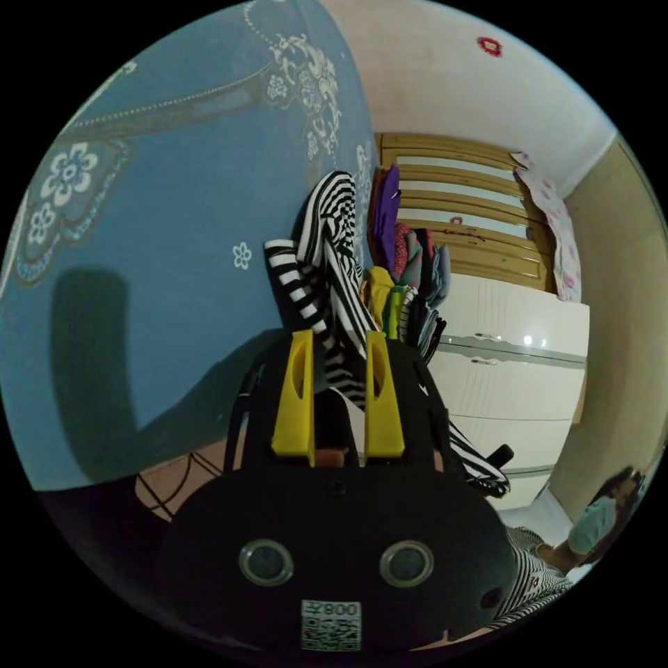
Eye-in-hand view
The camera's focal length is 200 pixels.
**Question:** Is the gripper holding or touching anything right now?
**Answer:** It appears to be at least touching a black-and-white striped garment, though a firm grip isn't clear.

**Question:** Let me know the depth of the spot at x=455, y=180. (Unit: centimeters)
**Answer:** 136.1 centimeters.

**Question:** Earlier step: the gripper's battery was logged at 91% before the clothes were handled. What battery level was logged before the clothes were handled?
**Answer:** 91%

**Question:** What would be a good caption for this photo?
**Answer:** A yellow-jawed gripper sorts through clothes in a bedroom.

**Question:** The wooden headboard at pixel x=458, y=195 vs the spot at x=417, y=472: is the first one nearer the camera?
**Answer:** nope

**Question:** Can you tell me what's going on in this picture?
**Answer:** A black gripper with yellow jaws is at a black-and-white striped garment on a blue patterned bed cover, with a pile of colorful clothes, white drawers and a slatted wooden panel beyond.

